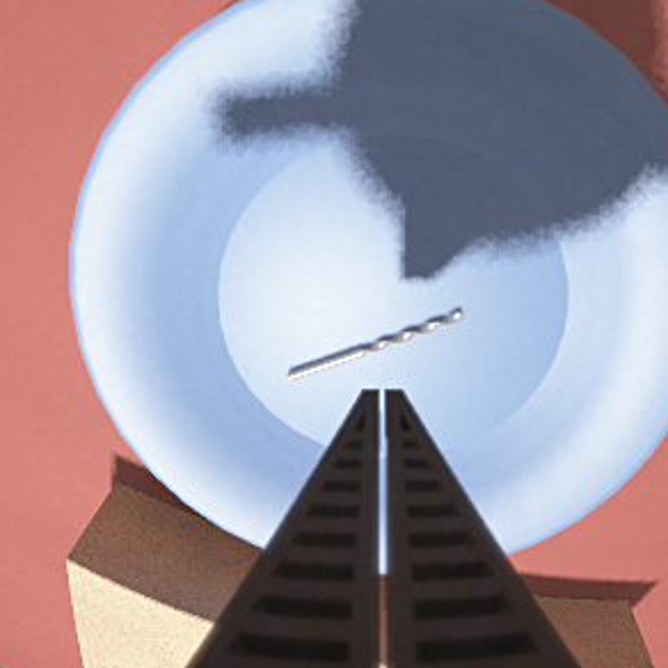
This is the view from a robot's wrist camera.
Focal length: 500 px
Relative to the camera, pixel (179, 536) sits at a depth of 18.4 cm.
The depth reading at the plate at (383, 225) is 13.2 cm.
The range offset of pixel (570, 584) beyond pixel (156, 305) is 5.7 cm.
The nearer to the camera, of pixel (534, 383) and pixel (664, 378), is pixel (664, 378).
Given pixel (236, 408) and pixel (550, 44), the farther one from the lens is pixel (236, 408).
